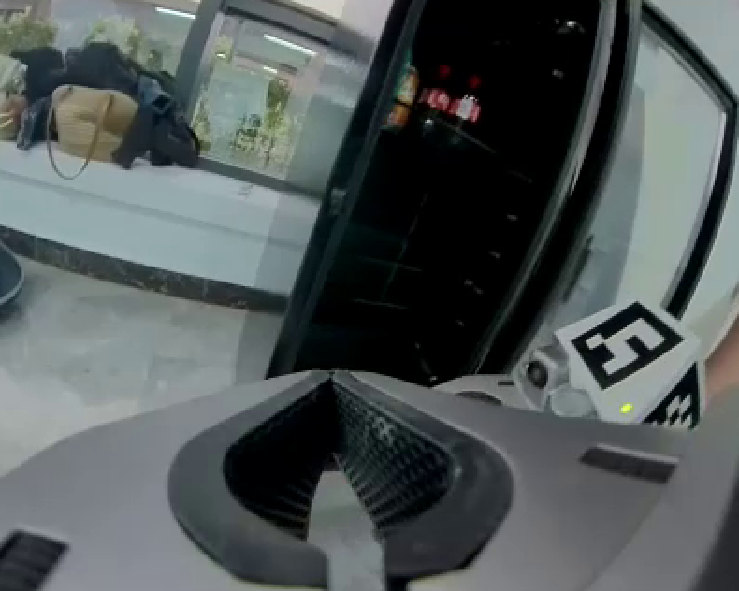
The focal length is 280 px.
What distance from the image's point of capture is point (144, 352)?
61.5 cm

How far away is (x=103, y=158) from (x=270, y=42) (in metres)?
0.748

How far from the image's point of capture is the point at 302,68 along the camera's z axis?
85.5cm

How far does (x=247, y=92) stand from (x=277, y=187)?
0.405 m

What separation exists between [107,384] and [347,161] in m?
0.712

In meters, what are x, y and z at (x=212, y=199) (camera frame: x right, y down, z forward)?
(-0.465, -0.276, 0.720)

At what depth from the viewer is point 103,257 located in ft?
2.219

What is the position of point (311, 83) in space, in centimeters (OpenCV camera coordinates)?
(-21.2, -83.6, 89.9)

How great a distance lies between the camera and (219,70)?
749 millimetres

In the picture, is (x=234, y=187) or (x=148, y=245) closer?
(x=148, y=245)

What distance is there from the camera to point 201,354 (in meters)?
0.708

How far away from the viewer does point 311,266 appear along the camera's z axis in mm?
310

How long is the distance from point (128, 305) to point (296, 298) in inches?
29.89

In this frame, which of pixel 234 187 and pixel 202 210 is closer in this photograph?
pixel 202 210

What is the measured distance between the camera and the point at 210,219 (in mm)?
751

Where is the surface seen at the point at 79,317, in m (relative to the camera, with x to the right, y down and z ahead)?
(-0.804, 0.104, 0.564)

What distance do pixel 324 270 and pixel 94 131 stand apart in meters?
0.830

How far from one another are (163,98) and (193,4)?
47.6 cm

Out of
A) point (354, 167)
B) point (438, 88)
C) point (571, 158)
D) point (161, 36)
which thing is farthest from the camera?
point (161, 36)

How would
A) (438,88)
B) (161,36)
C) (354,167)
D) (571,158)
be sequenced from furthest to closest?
(161,36), (438,88), (571,158), (354,167)

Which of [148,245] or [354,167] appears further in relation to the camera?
[148,245]

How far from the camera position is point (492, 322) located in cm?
49.9

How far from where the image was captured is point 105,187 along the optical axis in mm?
571
